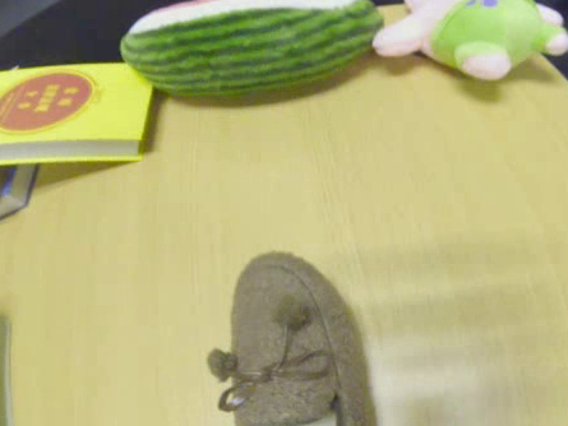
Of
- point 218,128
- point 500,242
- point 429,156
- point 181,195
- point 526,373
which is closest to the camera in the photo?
point 526,373

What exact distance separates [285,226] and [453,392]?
0.210 meters

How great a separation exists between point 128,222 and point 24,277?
162mm

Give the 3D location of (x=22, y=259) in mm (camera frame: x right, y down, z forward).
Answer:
(-329, 48, 440)

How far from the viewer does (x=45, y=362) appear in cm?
34.5

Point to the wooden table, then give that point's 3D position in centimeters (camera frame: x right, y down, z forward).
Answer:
(523, 257), at (18.8, 3.0, 28.4)

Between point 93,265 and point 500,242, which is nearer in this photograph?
point 500,242

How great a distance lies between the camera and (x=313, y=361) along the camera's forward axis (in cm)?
21.9

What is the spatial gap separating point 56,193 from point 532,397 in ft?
1.904

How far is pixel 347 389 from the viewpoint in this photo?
20.8 cm

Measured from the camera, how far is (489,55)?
33.4 cm

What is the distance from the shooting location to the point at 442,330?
267 mm

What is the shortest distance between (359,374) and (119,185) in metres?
0.368

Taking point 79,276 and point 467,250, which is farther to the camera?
point 79,276

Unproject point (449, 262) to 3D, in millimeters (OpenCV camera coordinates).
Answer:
(128, 39, 299)

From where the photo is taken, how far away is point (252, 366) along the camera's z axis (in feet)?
0.741

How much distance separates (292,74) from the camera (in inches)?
16.86

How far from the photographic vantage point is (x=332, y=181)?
0.381 m
